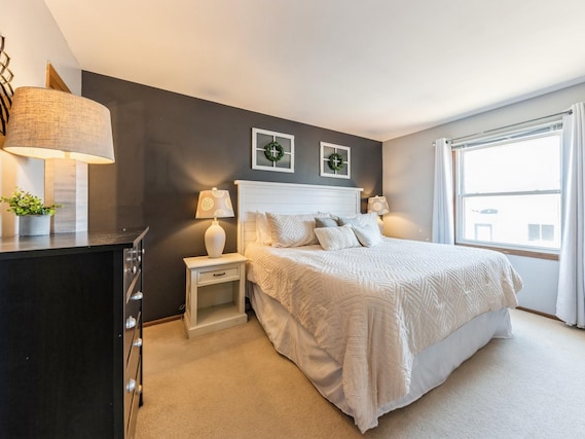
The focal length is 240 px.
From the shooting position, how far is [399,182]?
13.3 ft

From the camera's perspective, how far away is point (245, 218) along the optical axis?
9.75ft

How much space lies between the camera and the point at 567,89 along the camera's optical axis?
2.33 meters

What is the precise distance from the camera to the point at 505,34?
5.42 feet

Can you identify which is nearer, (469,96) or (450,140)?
(469,96)

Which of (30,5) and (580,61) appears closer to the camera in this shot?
(30,5)

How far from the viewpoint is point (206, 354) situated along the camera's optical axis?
204 centimetres

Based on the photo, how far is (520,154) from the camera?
276 centimetres

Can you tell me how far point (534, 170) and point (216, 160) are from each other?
370 centimetres

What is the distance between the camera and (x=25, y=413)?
77 cm

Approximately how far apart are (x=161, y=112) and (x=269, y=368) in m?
2.65

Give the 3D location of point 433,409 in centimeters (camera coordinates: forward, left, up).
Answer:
(139, -84, -113)

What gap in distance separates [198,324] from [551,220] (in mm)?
3894

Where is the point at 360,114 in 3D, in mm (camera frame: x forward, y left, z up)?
(3150, -906, 1385)

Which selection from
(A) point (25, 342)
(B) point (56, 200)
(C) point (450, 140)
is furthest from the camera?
(C) point (450, 140)

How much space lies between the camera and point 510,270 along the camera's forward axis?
204 cm

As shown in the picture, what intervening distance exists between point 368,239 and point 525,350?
1585mm

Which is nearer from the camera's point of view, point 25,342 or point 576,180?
point 25,342

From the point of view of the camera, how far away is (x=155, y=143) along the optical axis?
2.58 m

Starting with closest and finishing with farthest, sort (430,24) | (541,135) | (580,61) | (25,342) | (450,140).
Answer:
(25,342) → (430,24) → (580,61) → (541,135) → (450,140)

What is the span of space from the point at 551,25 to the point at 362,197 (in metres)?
2.79

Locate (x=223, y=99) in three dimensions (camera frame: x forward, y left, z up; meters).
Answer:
(2.81, 0.77, 1.37)

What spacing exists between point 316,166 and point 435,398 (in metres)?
2.93
